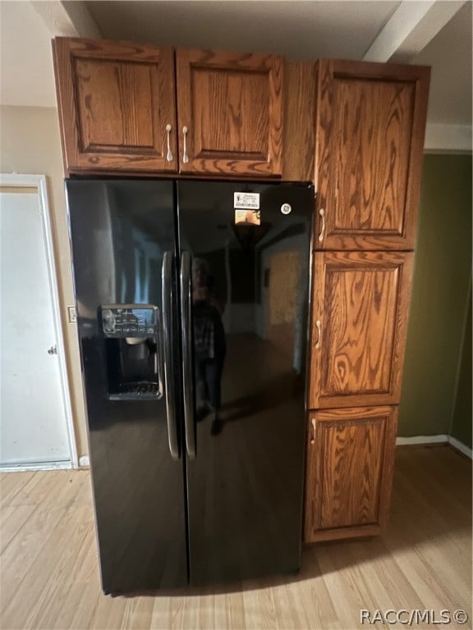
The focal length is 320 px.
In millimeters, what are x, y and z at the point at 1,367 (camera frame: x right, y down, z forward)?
(-1620, 365, 2223)

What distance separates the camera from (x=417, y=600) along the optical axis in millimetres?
1495

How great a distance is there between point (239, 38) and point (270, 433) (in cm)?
173

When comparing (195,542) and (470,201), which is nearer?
(195,542)

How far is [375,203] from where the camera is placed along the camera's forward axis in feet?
4.54

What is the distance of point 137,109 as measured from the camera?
3.92 ft

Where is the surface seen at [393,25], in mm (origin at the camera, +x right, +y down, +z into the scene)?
(624, -1152, 1281)

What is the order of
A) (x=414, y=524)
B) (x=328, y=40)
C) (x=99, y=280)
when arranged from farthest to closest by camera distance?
(x=414, y=524) → (x=328, y=40) → (x=99, y=280)

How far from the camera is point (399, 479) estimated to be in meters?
2.28

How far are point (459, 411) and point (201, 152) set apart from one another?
2730mm

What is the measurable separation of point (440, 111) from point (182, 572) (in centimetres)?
300

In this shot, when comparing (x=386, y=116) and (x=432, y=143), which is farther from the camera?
(x=432, y=143)

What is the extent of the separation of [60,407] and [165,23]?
7.57 feet

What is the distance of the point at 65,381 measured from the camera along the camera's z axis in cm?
221

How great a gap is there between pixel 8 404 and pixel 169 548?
1608 mm

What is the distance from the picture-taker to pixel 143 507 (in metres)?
1.38

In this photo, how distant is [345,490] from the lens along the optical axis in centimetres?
159

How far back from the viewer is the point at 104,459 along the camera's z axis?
132 cm

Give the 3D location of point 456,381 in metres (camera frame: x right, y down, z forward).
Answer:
(1.77, 0.53, 2.59)

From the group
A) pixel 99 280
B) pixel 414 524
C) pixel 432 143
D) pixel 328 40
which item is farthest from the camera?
pixel 432 143

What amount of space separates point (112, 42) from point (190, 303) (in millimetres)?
962

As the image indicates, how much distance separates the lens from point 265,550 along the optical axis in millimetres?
1507

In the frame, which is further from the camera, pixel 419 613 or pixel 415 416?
pixel 415 416
